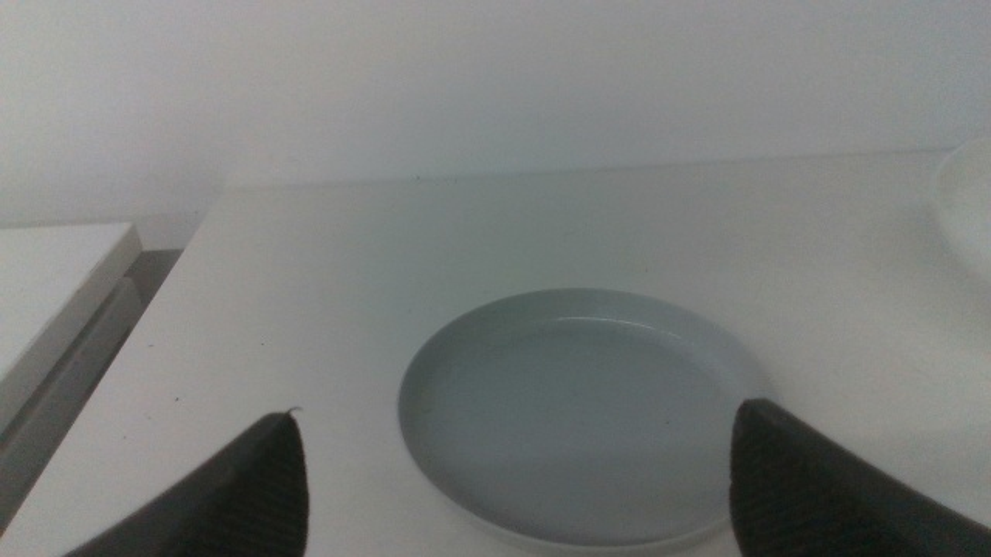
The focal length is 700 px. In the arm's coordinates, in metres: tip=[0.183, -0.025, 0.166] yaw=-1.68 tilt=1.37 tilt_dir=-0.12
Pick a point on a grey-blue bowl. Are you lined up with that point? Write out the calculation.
Grey-blue bowl: pixel (581, 409)
Where the gripper would land if it went straight down: below the picture
Error right in the picture ≈ 0.042 m
Error up in the picture ≈ 0.185 m
Picture right, in the arm's axes = (cos(yaw), sin(yaw)) = (cos(-1.68), sin(-1.68)) = (-0.109, -0.994)
Picture up, in the arm's axes = (-sin(yaw), cos(yaw)) = (0.994, -0.109)
Move = error right × picture right + error up × picture up = 0.042 × (-0.109, -0.994) + 0.185 × (0.994, -0.109) = (0.179, -0.062) m
New position = tip + move = (0.183, -0.025) + (0.179, -0.062) = (0.362, -0.087) m
Distance to move = √(0.179² + (-0.062)²) = 0.189 m
Lined up (within 0.02 m)? 0.189 ≥ 0.02, so no
